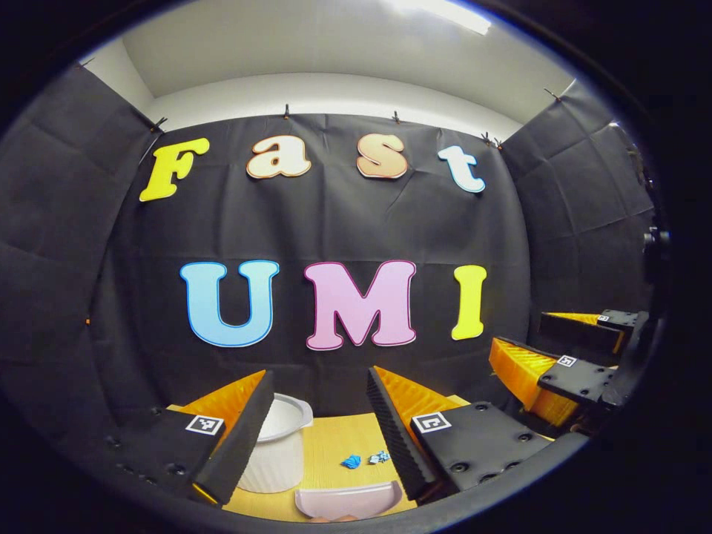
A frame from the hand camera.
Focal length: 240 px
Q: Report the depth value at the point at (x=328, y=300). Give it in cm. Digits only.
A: 70.1
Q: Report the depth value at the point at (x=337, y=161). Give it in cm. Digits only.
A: 77.5
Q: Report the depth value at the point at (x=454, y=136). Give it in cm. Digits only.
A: 91.3
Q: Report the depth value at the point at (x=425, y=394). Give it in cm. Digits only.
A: 10.7
